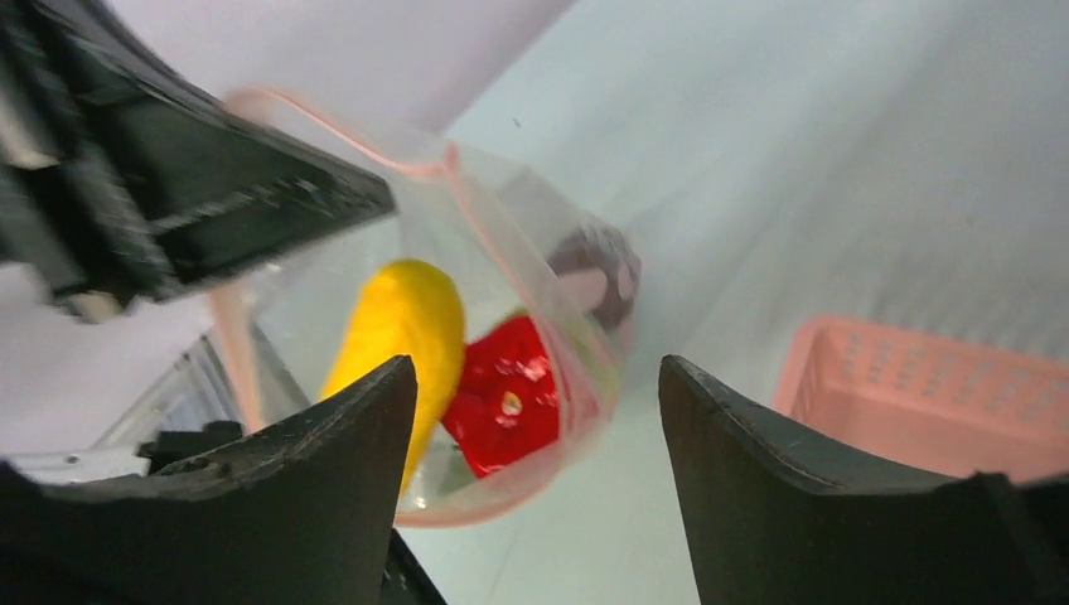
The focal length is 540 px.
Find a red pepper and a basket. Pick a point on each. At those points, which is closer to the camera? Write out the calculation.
Red pepper: at (502, 415), depth ≈ 23.2 cm
Basket: at (952, 406), depth ≈ 31.9 cm
Compare the depths: 23.2 < 31.9
Closer to the camera: red pepper
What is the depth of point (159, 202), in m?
0.173
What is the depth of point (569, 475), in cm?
40.3
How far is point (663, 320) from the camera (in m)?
0.434
